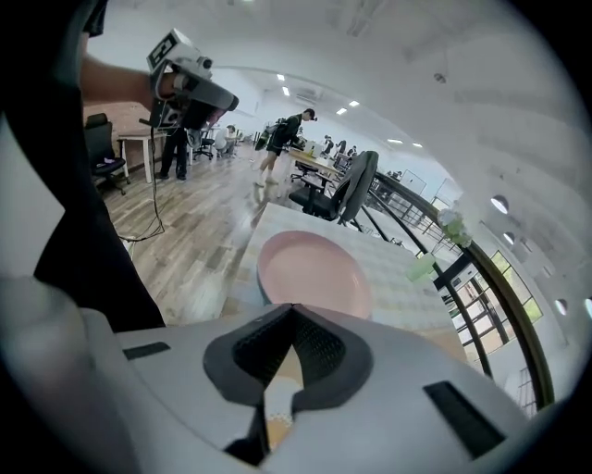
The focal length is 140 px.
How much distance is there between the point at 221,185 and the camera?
214.2 cm

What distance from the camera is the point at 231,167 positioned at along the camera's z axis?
297.1cm

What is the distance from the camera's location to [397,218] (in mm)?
945

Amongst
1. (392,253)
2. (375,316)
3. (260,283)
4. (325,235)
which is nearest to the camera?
(260,283)

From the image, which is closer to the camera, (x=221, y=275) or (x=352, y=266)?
(x=352, y=266)

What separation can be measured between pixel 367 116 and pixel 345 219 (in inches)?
178.73

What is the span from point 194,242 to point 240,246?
17.37 inches

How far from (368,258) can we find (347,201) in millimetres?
940

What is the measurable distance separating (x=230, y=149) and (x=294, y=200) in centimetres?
355.0

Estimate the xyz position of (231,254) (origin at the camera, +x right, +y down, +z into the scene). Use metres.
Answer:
(-0.571, 0.157, 1.210)

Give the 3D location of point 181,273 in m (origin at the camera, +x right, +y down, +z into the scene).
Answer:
(-0.877, 0.286, 0.901)

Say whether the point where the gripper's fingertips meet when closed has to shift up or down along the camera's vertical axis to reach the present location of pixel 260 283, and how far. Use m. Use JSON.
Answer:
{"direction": "down", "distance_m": 0.029}

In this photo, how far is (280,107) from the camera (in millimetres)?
3809

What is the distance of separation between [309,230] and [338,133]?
5113mm

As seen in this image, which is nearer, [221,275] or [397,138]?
[221,275]

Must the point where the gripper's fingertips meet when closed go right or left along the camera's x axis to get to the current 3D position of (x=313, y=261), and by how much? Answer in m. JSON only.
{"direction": "right", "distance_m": 0.052}

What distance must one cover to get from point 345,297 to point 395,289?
0.784 feet

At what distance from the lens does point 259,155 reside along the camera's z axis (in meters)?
4.10

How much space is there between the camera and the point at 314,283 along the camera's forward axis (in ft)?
0.97

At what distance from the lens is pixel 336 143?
416.8 cm

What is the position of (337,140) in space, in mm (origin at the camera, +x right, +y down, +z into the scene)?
(1453, -3288, 4111)

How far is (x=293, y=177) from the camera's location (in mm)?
3318

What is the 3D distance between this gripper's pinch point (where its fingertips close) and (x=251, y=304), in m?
0.16

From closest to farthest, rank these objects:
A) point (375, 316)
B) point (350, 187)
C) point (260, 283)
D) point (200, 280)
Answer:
point (260, 283) → point (375, 316) → point (200, 280) → point (350, 187)

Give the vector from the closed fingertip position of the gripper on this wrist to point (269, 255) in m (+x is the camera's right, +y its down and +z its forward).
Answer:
(-0.046, -0.014, 0.187)

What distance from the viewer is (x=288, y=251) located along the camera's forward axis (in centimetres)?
33.2

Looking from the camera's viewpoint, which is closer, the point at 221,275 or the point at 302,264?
the point at 302,264
